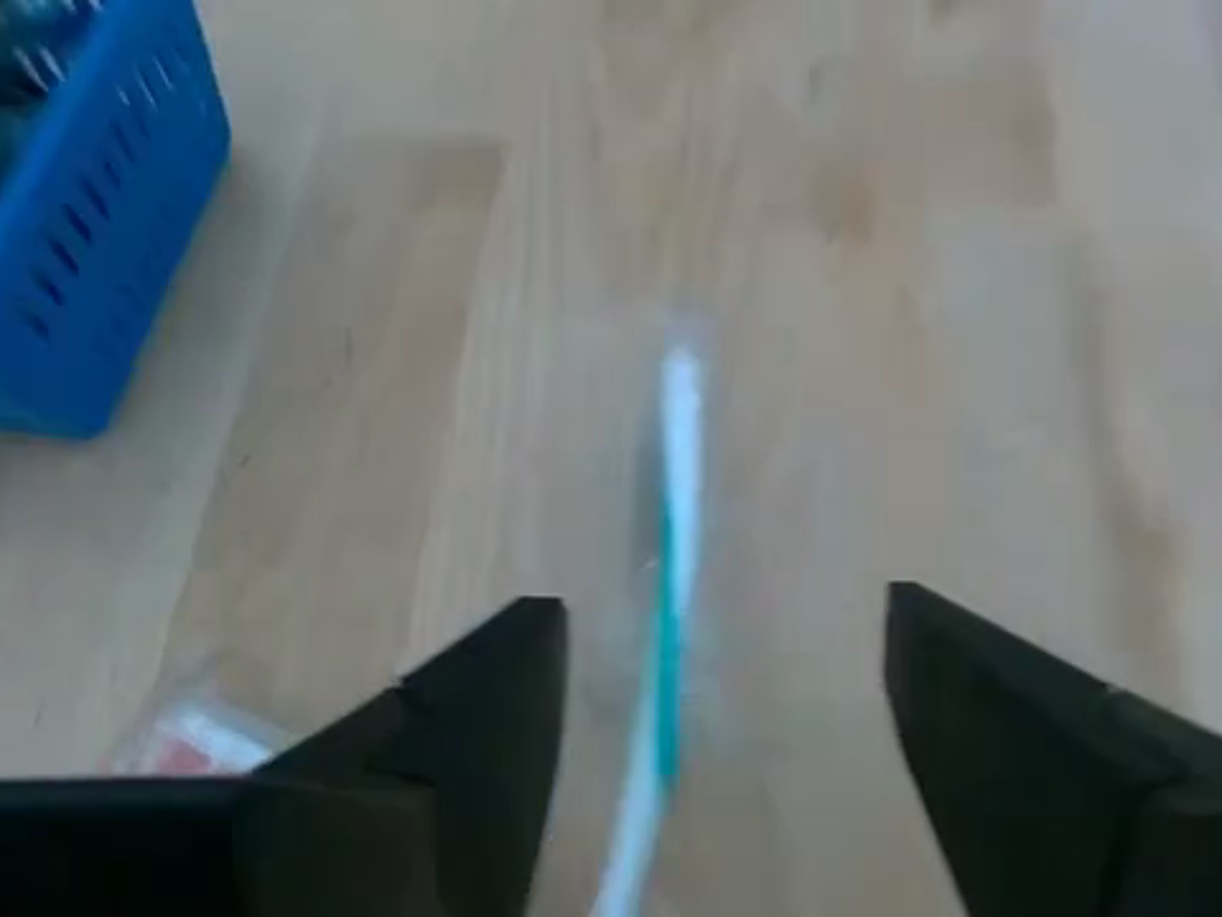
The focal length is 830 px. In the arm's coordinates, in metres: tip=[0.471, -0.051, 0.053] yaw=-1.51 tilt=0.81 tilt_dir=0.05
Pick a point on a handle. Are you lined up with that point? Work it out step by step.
Handle: pixel (670, 625)
Where the gripper would land, going straight down: (695, 695)
Gap right in the image ≈ -0.005 m
Gap up in the image ≈ 0.013 m
Image right, in the arm's axes = (cos(yaw), sin(yaw)) = (cos(-1.51), sin(-1.51)) = (0.061, -0.998)
Image up, in the arm's axes = (-sin(yaw), cos(yaw)) = (0.998, 0.061)
Move = gap right × image right + gap up × image up = -0.005 × (0.061, -0.998) + 0.013 × (0.998, 0.061) = (0.013, 0.006) m
Goal = tip + move = (0.471, -0.051) + (0.013, 0.006) = (0.484, -0.045) m
Distance to move = √(0.013² + 0.006²) = 0.014 m
Lined up (within 0.02 m)? 0.014 < 0.02, so yes
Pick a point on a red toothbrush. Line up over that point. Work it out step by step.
Red toothbrush: pixel (207, 739)
Where the gripper would land, going straight down: (695, 695)
Gap right in the image ≈ -0.094 m
Gap up in the image ≈ -0.008 m
Image right, in the arm's axes = (cos(yaw), sin(yaw)) = (cos(-1.51), sin(-1.51)) = (0.061, -0.998)
Image up, in the arm's axes = (-sin(yaw), cos(yaw)) = (0.998, 0.061)
Move = gap right × image right + gap up × image up = -0.094 × (0.061, -0.998) + (-0.008) × (0.998, 0.061) = (-0.014, 0.093) m
Goal = tip + move = (0.471, -0.051) + (-0.014, 0.093) = (0.457, 0.042) m
Distance to move = √((-0.014)² + 0.093²) = 0.094 m
Lined up before the move (within 0.02 m)? 0.094 ≥ 0.02, so no
